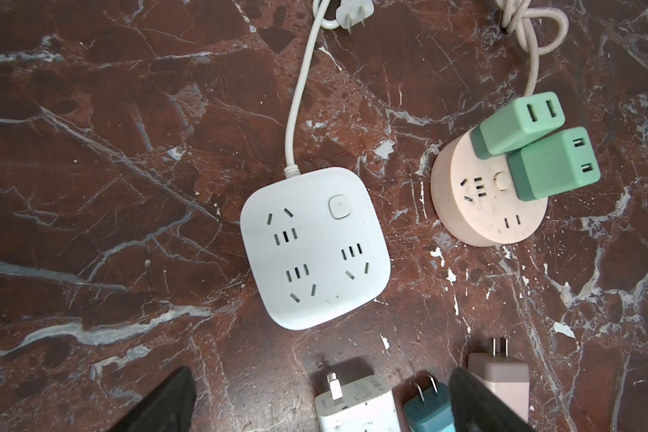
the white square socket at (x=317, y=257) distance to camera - 187 millimetres
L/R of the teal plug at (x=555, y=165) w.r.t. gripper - right
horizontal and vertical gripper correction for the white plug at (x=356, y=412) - 23 millimetres right and 94 millimetres down
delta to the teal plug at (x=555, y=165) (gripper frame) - 175 millimetres right, 42 millimetres up and 134 millimetres forward
